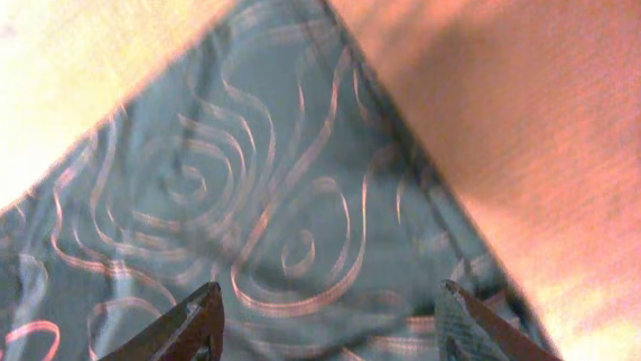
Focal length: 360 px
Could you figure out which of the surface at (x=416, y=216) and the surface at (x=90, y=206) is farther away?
I think the surface at (x=90, y=206).

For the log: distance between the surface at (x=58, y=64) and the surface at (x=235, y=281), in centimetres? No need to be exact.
Around 26 centimetres.

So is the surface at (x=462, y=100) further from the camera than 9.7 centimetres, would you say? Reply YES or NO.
YES

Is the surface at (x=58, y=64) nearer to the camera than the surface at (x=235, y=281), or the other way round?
The surface at (x=235, y=281), by the look of it.

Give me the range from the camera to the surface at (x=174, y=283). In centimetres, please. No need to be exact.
Somewhere near 25 centimetres.

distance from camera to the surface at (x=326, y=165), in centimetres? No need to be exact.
Approximately 22 centimetres.

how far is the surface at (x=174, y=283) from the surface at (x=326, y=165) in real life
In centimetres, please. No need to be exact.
13 centimetres

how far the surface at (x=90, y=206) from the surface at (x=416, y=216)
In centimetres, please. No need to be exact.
It comes to 25 centimetres.

